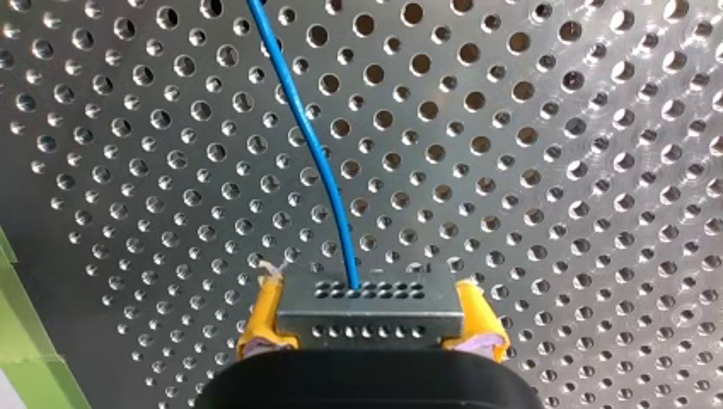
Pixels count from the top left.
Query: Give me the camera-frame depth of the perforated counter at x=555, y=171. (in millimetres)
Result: It's about 232 mm away.
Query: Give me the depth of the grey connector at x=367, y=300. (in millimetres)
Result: It's about 125 mm away.
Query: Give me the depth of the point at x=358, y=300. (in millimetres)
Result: It's about 125 mm away.
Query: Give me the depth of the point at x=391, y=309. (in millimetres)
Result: It's about 121 mm away.
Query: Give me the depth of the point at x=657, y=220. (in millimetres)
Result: It's about 240 mm away.
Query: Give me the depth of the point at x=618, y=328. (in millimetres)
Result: It's about 268 mm away.
